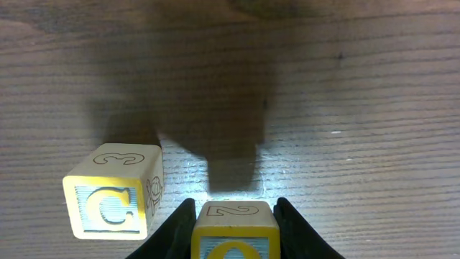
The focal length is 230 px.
My hand camera: how far up or down to the yellow-faced cube at (x=113, y=186) from my aim (cm)? Answer in a sentence. Answer: To bring the jaws onto the yellow-faced cube at (x=113, y=186) vertically in the wrist view, the gripper should travel 1.5cm up.
Quick one: lateral offset from the jaws to the yellow-faced cube at (x=113, y=186) (cm)? Answer in a sentence. Answer: In the left-right direction, the yellow-faced cube at (x=113, y=186) is displaced from the claw by 4.3cm to the left.
